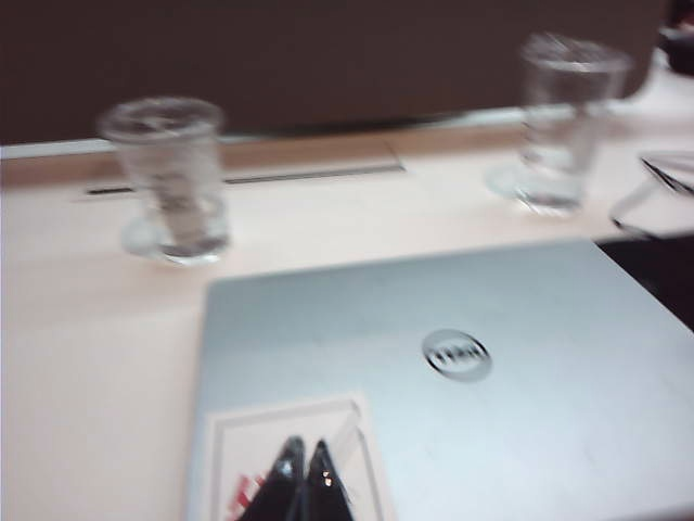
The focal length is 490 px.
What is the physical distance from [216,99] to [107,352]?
0.40 metres

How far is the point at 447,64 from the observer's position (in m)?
0.67

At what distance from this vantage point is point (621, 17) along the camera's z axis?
2.203 feet

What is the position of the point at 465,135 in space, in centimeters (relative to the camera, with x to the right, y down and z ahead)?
(15.8, -18.3, 71.3)

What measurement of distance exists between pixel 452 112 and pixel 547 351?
19.00 inches

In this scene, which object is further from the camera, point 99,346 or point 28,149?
point 28,149

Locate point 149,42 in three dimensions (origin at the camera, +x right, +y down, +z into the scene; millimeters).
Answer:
(-248, -262, 593)

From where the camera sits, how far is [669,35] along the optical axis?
1.01 metres

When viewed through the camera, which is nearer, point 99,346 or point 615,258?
point 99,346

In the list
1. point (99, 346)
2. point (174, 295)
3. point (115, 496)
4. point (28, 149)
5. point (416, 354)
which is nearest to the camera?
point (115, 496)

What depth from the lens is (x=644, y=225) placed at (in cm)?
48.8

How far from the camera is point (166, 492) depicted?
0.860ft

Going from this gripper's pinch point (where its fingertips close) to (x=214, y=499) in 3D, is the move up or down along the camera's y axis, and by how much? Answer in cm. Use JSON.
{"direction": "down", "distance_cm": 7.8}

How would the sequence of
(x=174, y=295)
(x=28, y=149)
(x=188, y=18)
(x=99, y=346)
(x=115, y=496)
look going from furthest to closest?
(x=28, y=149) → (x=188, y=18) → (x=174, y=295) → (x=99, y=346) → (x=115, y=496)

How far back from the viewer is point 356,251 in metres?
0.46

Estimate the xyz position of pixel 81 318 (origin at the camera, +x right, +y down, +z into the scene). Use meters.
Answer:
(-0.213, 0.044, 0.384)

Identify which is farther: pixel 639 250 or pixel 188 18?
pixel 188 18

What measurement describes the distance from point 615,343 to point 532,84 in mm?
262

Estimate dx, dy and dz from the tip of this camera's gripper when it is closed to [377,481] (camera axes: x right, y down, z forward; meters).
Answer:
(0.020, 0.072, 0.152)

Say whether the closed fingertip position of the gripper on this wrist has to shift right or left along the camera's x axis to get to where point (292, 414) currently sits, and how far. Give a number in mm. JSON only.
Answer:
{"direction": "left", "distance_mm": 27}

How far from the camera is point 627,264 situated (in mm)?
422

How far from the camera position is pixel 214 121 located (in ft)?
1.33

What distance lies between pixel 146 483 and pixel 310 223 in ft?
0.96

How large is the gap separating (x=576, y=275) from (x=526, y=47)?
0.42 meters

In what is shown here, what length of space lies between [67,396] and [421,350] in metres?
0.23

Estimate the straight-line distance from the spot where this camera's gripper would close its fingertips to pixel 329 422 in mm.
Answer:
189

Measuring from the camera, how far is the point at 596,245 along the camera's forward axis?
44.9 centimetres
